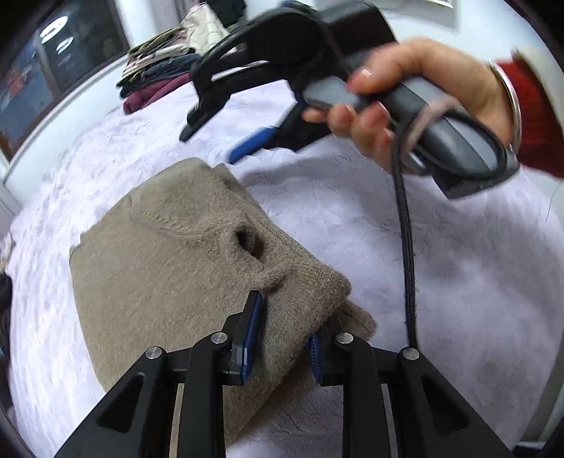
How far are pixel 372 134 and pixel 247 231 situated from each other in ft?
0.32

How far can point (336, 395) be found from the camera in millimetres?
116

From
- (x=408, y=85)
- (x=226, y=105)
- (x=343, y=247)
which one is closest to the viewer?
(x=408, y=85)

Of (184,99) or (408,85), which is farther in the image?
(184,99)

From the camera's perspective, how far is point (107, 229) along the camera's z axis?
180mm

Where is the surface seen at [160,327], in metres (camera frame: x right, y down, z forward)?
(-0.077, 0.054, 0.113)

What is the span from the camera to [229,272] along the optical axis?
13.1cm

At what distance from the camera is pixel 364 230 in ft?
0.60

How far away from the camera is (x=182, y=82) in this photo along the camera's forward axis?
1.779 ft

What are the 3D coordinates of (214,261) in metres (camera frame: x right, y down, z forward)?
(-0.044, 0.013, 0.135)

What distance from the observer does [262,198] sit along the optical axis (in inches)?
8.58

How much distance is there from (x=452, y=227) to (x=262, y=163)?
0.722 feet

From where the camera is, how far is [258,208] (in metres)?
0.17

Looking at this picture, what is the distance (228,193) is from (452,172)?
14.7 centimetres

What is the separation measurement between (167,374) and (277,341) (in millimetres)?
52

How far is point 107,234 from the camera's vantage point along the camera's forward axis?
176 mm

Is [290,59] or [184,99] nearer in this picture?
[290,59]
